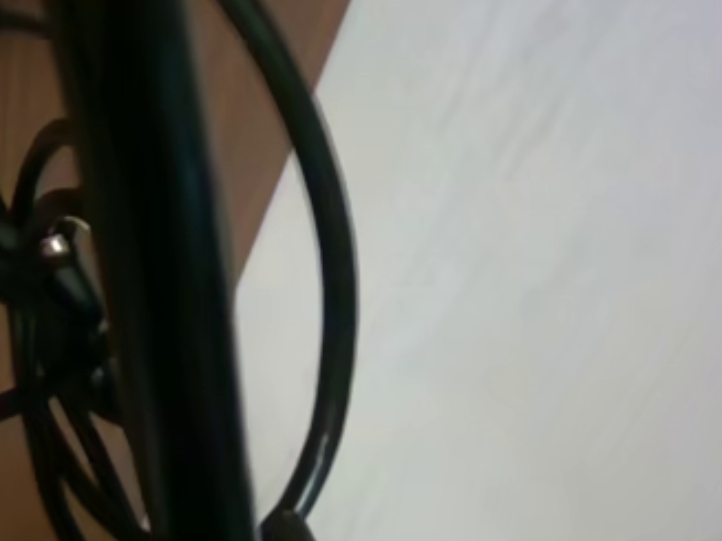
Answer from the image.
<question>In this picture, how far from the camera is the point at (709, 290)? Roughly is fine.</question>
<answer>about 40 centimetres</answer>
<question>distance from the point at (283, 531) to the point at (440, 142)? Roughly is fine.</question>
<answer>about 40 centimetres</answer>
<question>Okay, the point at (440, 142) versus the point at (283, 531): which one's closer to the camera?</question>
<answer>the point at (283, 531)</answer>
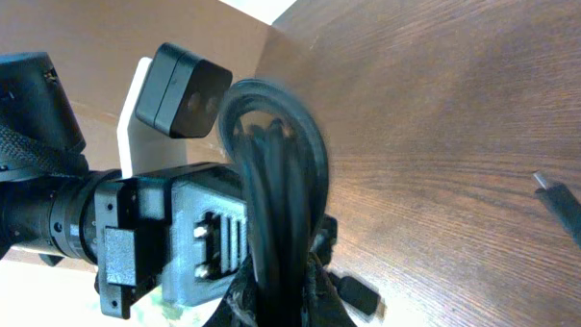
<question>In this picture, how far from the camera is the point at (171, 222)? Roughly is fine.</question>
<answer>about 15 centimetres</answer>
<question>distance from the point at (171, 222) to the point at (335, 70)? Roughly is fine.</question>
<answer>about 40 centimetres</answer>
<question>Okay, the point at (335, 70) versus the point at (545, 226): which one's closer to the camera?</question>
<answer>the point at (545, 226)</answer>
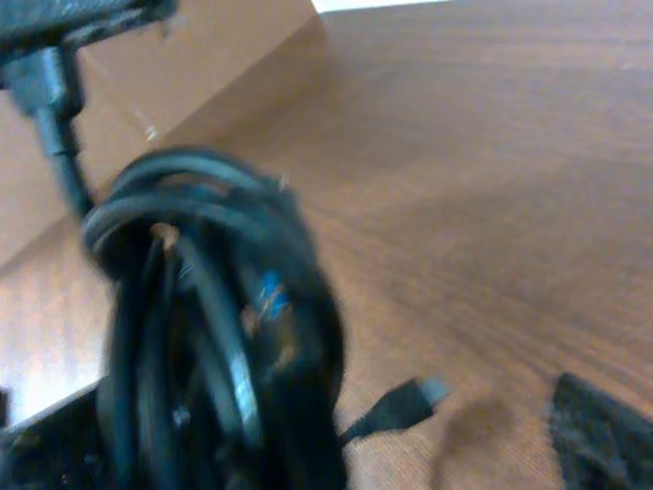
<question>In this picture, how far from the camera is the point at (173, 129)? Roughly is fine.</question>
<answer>about 82 centimetres</answer>
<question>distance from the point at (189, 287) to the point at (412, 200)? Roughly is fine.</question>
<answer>about 29 centimetres</answer>
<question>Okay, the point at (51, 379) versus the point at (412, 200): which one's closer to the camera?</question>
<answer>the point at (412, 200)</answer>
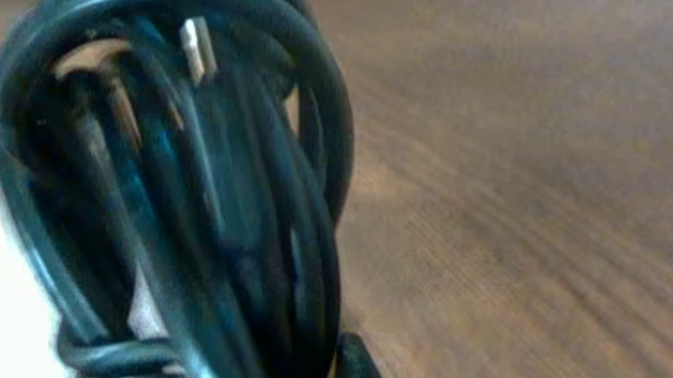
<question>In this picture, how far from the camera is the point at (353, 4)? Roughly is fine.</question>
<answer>about 40 centimetres</answer>
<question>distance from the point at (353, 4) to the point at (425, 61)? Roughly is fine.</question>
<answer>about 9 centimetres</answer>
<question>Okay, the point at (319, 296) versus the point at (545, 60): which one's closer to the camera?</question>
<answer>the point at (319, 296)</answer>
